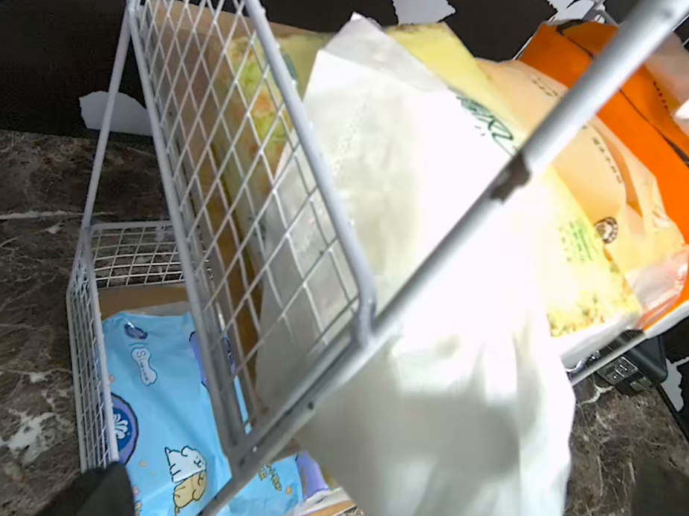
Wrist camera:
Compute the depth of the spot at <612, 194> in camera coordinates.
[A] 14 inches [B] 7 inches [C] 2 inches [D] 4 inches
B
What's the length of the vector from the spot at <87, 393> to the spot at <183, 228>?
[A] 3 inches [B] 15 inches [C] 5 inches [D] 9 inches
D
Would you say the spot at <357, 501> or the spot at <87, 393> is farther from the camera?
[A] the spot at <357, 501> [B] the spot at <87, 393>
B
